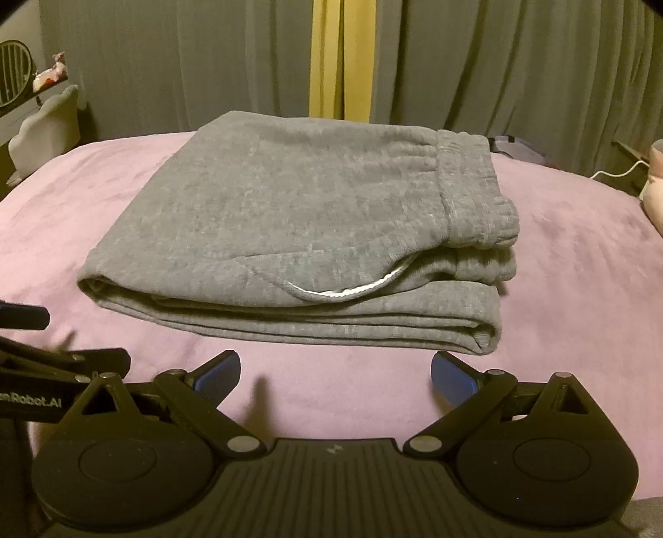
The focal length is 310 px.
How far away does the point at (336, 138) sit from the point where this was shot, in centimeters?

Estimated at 27.0 centimeters.

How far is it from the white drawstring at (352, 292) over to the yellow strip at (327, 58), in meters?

I'd say 1.054 meters.

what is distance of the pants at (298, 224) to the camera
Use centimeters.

The depth is 21.5 centimeters.

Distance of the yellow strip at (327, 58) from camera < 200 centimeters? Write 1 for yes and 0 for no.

1

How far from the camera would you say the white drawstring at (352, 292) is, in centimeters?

17.7 centimeters or so.

